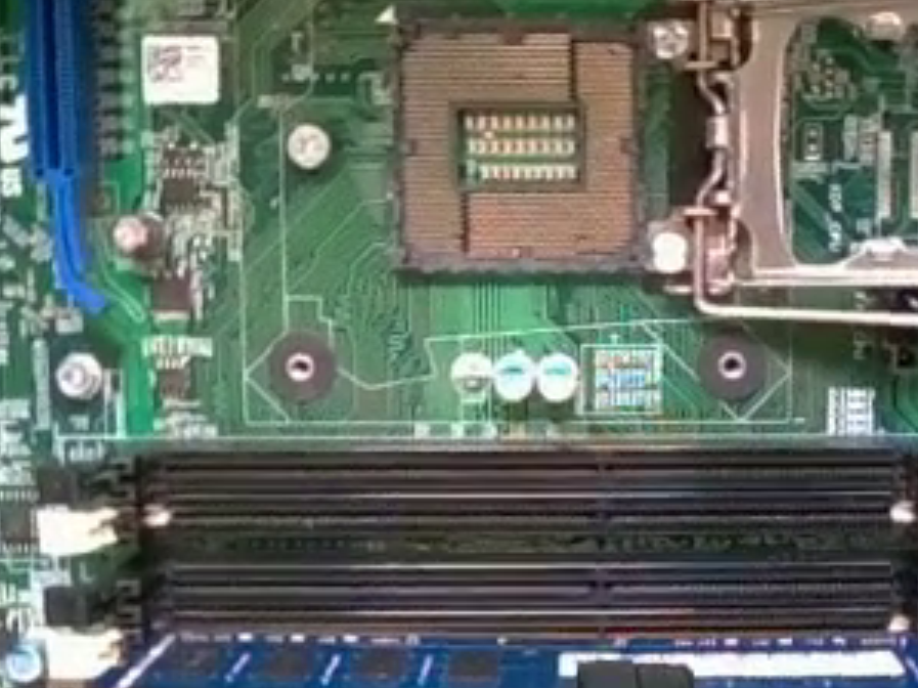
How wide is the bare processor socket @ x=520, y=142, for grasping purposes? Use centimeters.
3.9

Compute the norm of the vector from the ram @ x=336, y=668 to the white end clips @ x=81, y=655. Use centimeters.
4.3

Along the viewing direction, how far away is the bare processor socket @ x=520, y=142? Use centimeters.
20.7

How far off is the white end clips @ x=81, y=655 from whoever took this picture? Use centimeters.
20.0

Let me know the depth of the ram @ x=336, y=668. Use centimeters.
19.8

